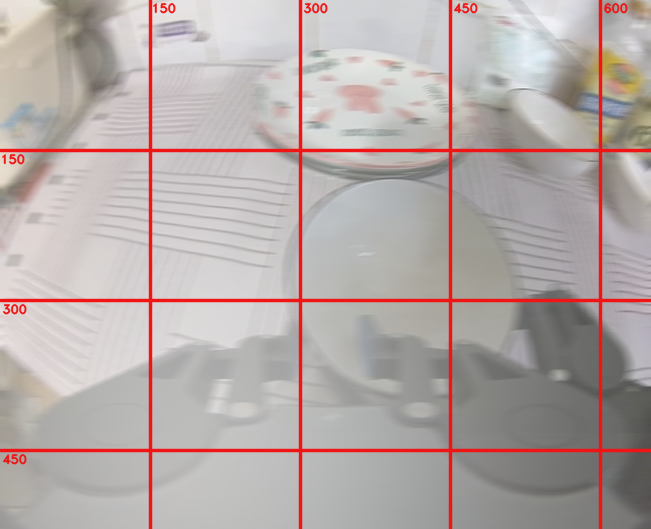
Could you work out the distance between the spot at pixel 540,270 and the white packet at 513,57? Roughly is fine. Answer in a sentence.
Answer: Going straight from the spot at pixel 540,270 to the white packet at 513,57 covers 257 millimetres.
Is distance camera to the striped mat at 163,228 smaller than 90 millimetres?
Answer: no
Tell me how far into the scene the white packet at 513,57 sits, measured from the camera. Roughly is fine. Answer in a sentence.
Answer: The image puts the white packet at 513,57 at a depth of 257 millimetres.
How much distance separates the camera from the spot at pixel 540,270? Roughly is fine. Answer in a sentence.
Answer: The spot at pixel 540,270 lies at roughly 213 millimetres from the camera.
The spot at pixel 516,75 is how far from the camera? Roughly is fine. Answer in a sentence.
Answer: In this image, the depth of the spot at pixel 516,75 is roughly 270 millimetres.
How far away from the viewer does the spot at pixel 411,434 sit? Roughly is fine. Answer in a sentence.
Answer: Seen from the camera, the spot at pixel 411,434 lies at a depth of 54 millimetres.
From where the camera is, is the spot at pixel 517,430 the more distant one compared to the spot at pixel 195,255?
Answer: no
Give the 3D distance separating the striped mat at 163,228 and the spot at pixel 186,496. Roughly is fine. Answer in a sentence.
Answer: The actual distance between the striped mat at 163,228 and the spot at pixel 186,496 is close to 228 millimetres.
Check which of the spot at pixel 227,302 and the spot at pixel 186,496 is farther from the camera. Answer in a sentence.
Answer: Between the spot at pixel 227,302 and the spot at pixel 186,496, the object deeper in the scene is the spot at pixel 227,302.
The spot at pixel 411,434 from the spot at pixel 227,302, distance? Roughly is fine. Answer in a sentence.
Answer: The real-world distance between the spot at pixel 411,434 and the spot at pixel 227,302 is approximately 166 millimetres.
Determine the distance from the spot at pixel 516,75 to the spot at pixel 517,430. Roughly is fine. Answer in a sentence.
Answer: The spot at pixel 517,430 lies at a distance from the spot at pixel 516,75 of about 387 millimetres.
